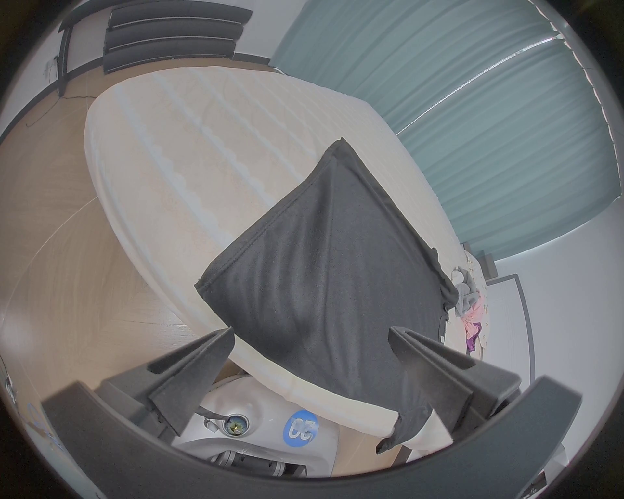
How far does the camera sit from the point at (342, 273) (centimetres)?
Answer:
Approximately 23.4 centimetres
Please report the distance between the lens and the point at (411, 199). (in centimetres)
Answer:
Approximately 57.0 centimetres
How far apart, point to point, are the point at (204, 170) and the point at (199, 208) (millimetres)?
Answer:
Approximately 53 millimetres
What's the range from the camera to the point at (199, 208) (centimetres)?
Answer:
Approximately 15.6 centimetres
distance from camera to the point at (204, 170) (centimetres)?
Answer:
Approximately 16.9 centimetres
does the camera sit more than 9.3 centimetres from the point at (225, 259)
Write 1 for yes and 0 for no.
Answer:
1
